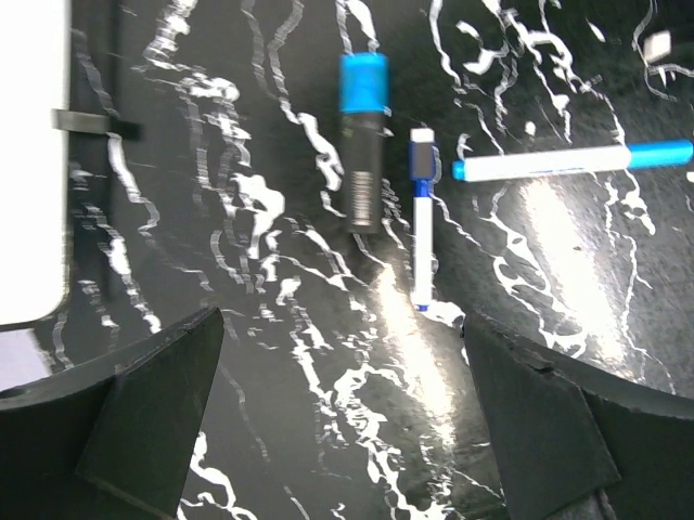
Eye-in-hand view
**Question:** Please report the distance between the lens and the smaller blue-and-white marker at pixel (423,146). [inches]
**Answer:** 9.8

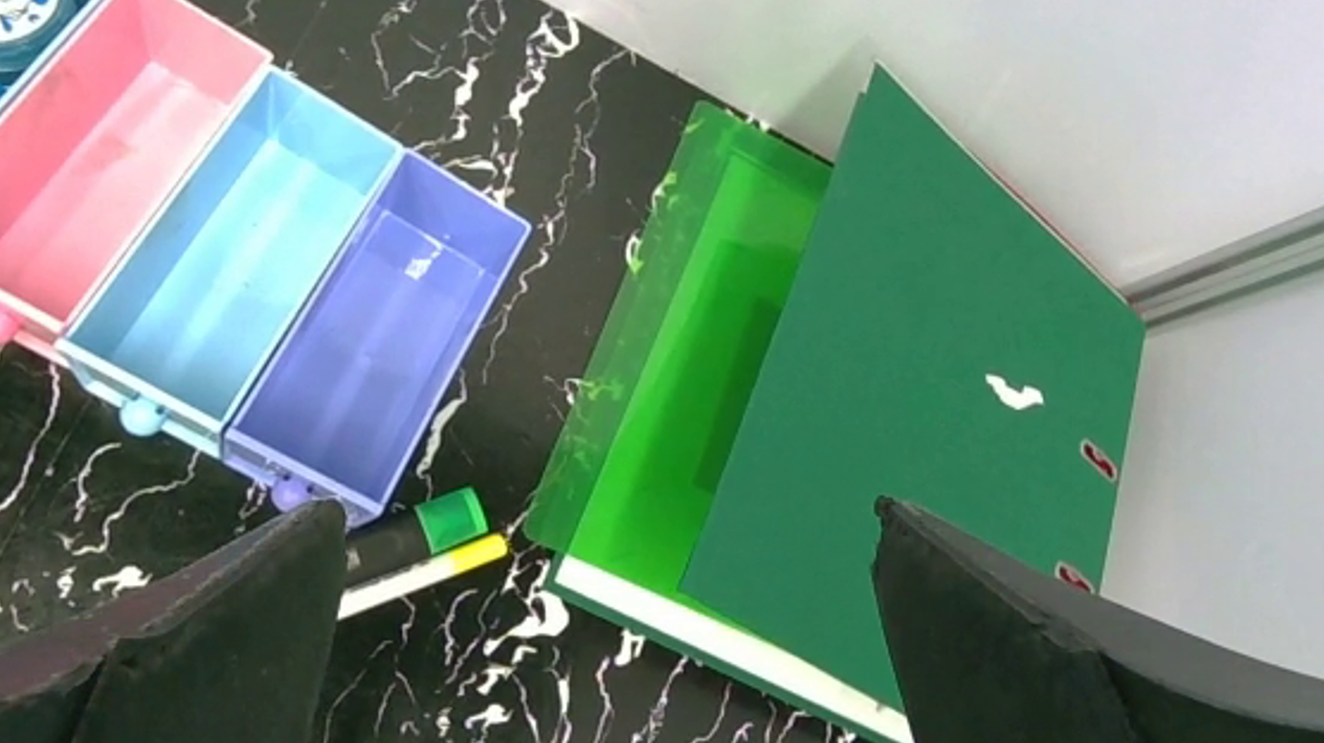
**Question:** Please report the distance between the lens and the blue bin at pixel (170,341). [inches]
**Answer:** 18.3

